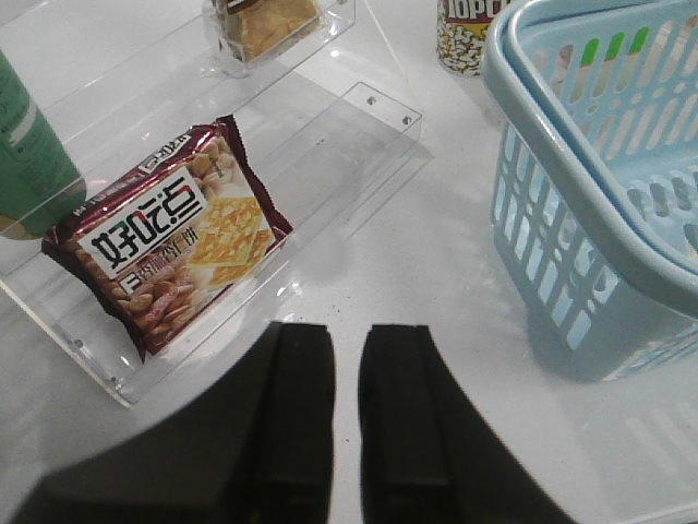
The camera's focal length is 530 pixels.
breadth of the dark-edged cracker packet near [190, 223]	14 cm
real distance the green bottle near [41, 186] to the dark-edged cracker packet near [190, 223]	9 cm
